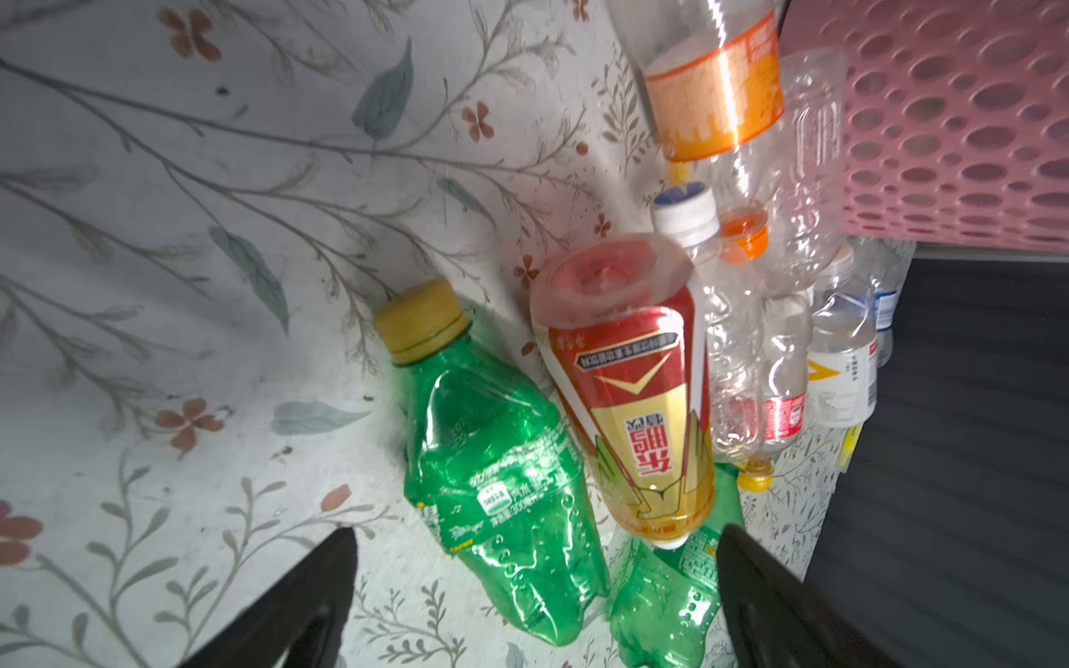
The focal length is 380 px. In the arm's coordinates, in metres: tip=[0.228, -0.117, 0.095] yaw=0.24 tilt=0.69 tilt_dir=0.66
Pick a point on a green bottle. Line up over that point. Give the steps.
Green bottle: at (495, 485)
Going straight down, the gripper lands at: (442, 458)
Error right in the picture ≈ 0.018 m
Error up in the picture ≈ -0.013 m
Picture right, in the arm's axes = (cos(yaw), sin(yaw)) = (cos(0.24), sin(0.24)) = (0.971, 0.238)
Picture up, in the arm's axes = (-sin(yaw), cos(yaw)) = (-0.238, 0.971)
Move = error right · picture right + error up · picture up = 0.018 · (0.971, 0.238) + (-0.013) · (-0.238, 0.971) = (0.021, -0.008) m
Target = tip + move = (0.228, -0.117) + (0.021, -0.008) = (0.249, -0.125) m
Distance to move = √(0.021² + (-0.008)²) = 0.022 m
Lined up before moving (within 0.02 m)? 0.022 ≥ 0.02, so no
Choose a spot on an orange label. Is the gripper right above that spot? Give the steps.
Orange label: at (718, 98)
Going straight down, the gripper lands at: (442, 458)
Error right in the picture ≈ 0.130 m
Error up in the picture ≈ 0.132 m
Picture right, in the arm's axes = (cos(yaw), sin(yaw)) = (cos(0.24), sin(0.24)) = (0.971, 0.238)
Picture up, in the arm's axes = (-sin(yaw), cos(yaw)) = (-0.238, 0.971)
Move = error right · picture right + error up · picture up = 0.130 · (0.971, 0.238) + 0.132 · (-0.238, 0.971) = (0.095, 0.159) m
Target = tip + move = (0.228, -0.117) + (0.095, 0.159) = (0.323, 0.042) m
Distance to move = √(0.095² + 0.159²) = 0.185 m
Lined up (within 0.02 m)? 0.185 ≥ 0.02, so no
